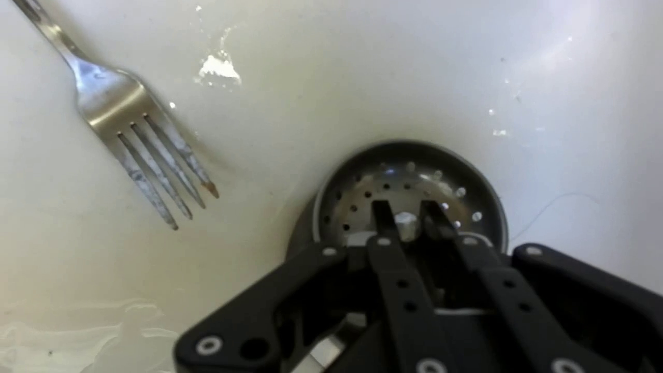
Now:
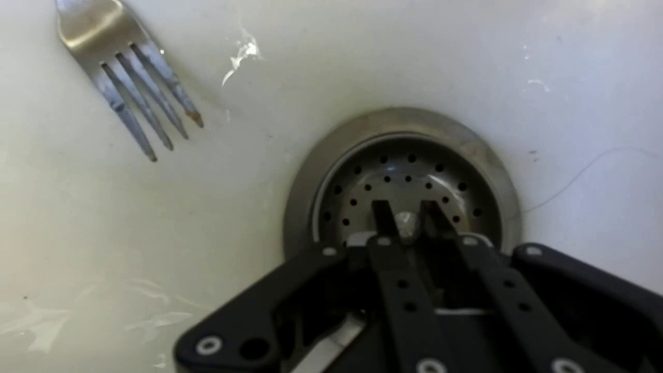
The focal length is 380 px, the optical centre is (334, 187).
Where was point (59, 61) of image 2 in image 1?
[79, 134]
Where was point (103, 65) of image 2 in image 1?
[119, 135]
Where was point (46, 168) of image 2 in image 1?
[68, 232]
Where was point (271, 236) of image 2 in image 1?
hidden
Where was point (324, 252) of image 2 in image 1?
on the gripper
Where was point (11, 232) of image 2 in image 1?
[37, 293]
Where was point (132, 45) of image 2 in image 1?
[146, 116]
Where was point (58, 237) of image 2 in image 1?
[80, 295]
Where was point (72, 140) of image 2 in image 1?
[92, 205]
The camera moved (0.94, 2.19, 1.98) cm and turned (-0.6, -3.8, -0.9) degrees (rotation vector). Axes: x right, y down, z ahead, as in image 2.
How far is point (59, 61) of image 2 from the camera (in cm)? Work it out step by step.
Match in image 1: (79, 134)
Lens distortion: small
Without the rotation = (79, 134) rotated by (0.6, 3.8, 0.9) degrees = (115, 129)
Shift in y = 129 - 61 = 68 px
Pixels from centre = 129 - 187 = -58 px
Depth = (focal length * move down - pixels from centre * move ahead) / shift = (380 * 2.19 - (-58) * 1.98) / 68 = (832.2 - (-114.84)) / 68 = 947.04 / 68 = 13.9 cm
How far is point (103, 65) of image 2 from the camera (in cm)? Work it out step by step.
Match in image 1: (119, 135)
Lens distortion: small
Without the rotation = (119, 135) rotated by (0.6, 3.8, 0.9) degrees = (152, 130)
Shift in y = 130 - 65 = 65 px
Pixels from centre = 130 - 187 = -57 px
Depth = (focal length * move down - pixels from centre * move ahead) / shift = (380 * 2.19 - (-57) * 1.98) / 65 = (832.2 - (-112.86)) / 65 = 945.06 / 65 = 14.5 cm
